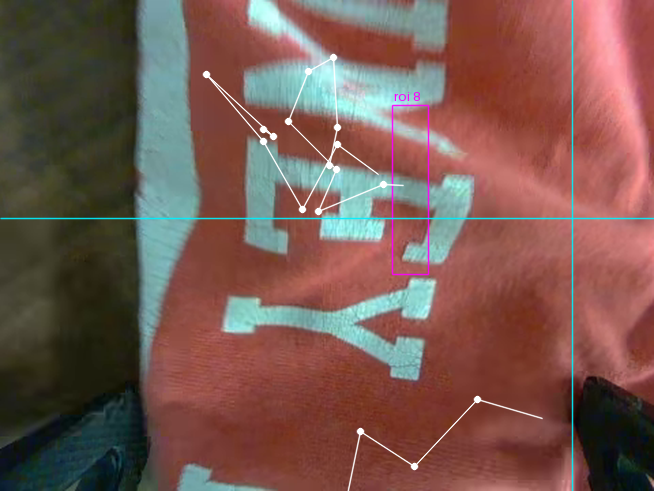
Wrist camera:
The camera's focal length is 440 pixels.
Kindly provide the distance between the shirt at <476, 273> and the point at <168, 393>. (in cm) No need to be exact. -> Somewhere around 6 cm.
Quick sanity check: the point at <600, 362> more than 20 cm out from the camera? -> no
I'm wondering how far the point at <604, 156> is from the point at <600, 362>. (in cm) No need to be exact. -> About 5 cm apart.
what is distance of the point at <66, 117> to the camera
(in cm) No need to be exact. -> Roughly 9 cm.
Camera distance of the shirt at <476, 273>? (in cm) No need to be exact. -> Close to 9 cm.
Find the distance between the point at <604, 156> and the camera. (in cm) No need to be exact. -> Looks like 9 cm.
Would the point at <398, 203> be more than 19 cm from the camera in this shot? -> no
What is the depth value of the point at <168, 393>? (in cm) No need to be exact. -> I'd estimate 9 cm.
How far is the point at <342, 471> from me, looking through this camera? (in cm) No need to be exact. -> Approximately 9 cm.
